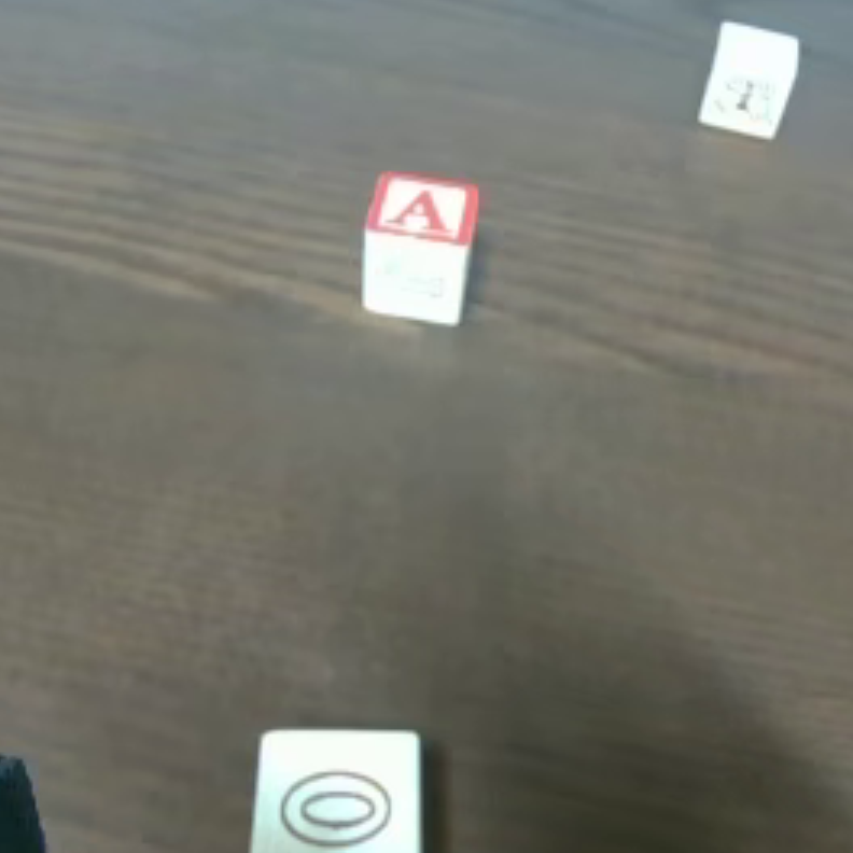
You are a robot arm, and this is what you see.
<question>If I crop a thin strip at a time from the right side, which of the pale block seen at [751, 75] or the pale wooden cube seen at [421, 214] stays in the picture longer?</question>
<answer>The pale wooden cube</answer>
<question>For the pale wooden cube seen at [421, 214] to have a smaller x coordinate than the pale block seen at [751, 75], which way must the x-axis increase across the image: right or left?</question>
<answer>Right</answer>
